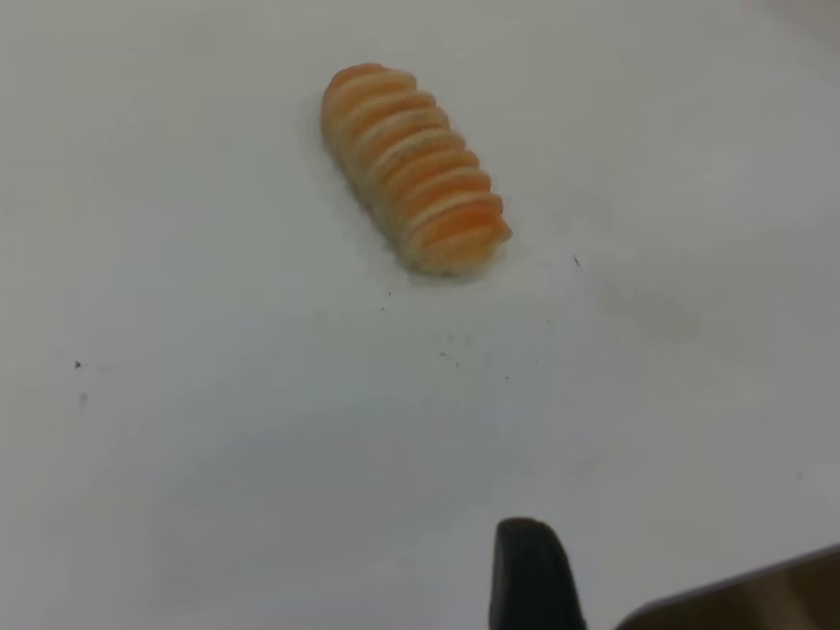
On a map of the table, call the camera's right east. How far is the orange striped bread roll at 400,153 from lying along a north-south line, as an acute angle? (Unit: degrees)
28 degrees
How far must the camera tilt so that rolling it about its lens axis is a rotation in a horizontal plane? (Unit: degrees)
31 degrees
